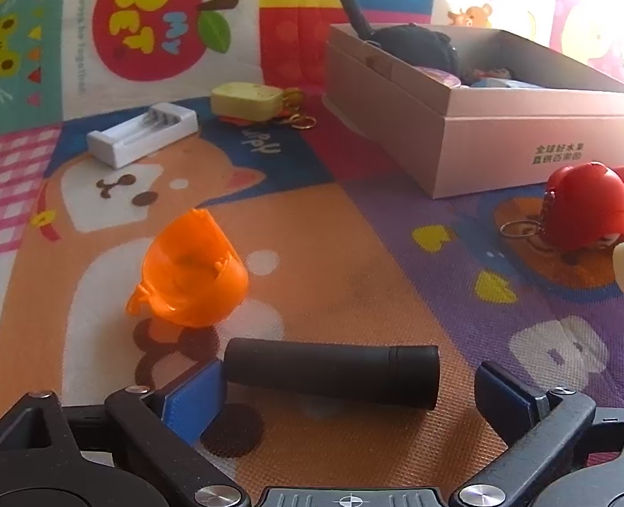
A string stretched from the surface at (283, 57) to the surface at (402, 418) would measure 0.379 m.
Looking through the camera, the black cylinder near (332, 372) is about 0.146 m away.
Depth-wise, of the mat near (347, 270) and the surface at (402, 418), the nearer is the surface at (402, 418).
From where the picture was taken, the surface at (326, 182) is about 0.271 m away.
